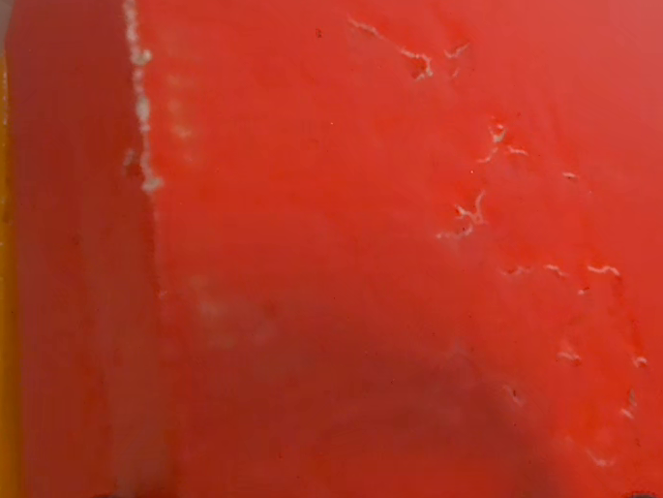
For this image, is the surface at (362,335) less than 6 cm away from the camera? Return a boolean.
False
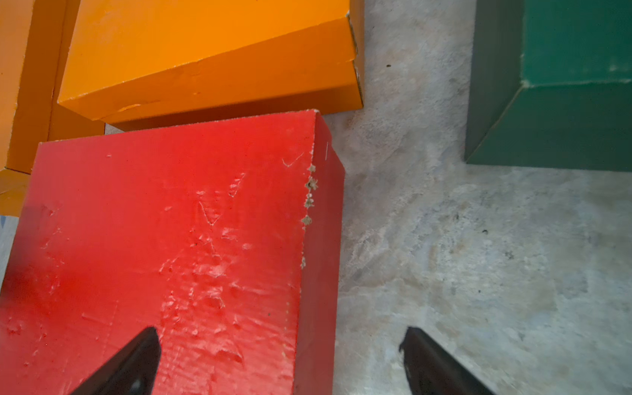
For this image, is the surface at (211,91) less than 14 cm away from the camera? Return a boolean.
False
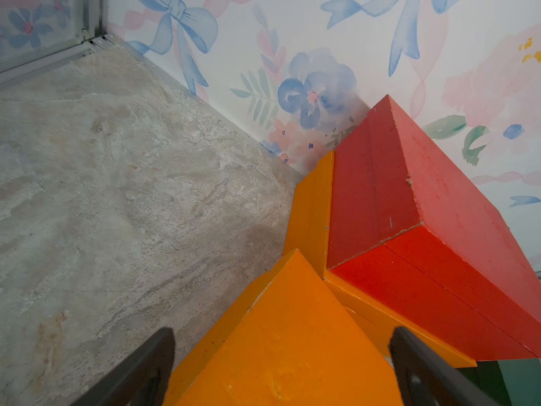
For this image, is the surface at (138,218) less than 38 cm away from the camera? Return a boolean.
True
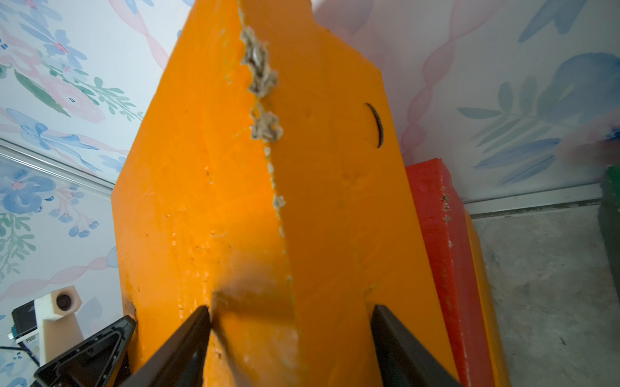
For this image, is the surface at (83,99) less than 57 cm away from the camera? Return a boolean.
True
